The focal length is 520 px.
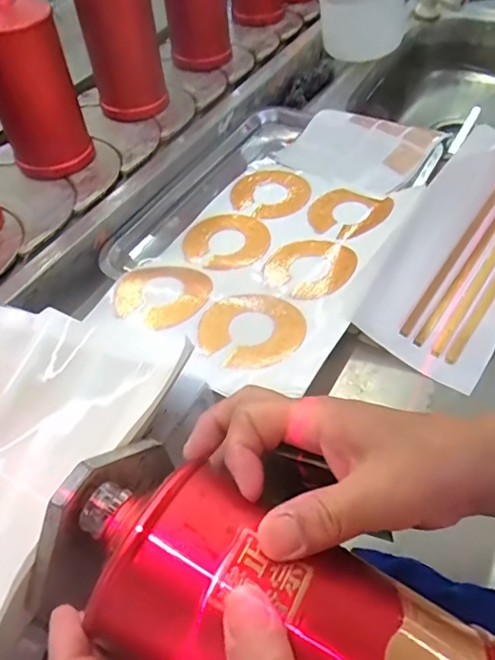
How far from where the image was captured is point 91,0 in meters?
0.581

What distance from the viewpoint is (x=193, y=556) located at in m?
0.212

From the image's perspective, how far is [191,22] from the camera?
70.6 centimetres

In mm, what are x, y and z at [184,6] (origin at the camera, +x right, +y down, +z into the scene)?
(-86, -439, 696)

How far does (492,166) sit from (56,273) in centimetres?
47.5

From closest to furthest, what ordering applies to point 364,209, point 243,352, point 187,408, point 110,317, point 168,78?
point 187,408, point 243,352, point 110,317, point 364,209, point 168,78

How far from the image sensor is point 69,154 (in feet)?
1.947

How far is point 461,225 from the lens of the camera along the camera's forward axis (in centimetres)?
57.5

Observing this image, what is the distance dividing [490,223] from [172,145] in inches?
14.30

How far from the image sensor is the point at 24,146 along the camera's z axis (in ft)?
1.886

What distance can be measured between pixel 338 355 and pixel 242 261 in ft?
0.477

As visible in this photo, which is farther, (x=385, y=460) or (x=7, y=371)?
(x=7, y=371)

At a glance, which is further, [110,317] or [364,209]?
[364,209]

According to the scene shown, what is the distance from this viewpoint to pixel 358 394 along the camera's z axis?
41.3 centimetres

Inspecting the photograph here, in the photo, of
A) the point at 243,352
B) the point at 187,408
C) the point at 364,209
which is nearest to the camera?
the point at 187,408

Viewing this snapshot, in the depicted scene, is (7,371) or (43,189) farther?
(43,189)

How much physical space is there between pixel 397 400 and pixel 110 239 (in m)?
0.329

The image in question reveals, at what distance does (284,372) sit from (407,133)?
0.380m

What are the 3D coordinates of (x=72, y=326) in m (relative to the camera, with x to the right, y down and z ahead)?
(-0.132, -0.003, 0.404)

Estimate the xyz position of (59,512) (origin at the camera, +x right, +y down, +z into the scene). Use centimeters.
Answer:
(-8.6, 8.3, 24.8)

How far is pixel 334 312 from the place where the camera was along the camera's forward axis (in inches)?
17.35

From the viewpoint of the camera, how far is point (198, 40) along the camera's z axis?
0.721m

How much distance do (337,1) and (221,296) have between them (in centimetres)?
53.3
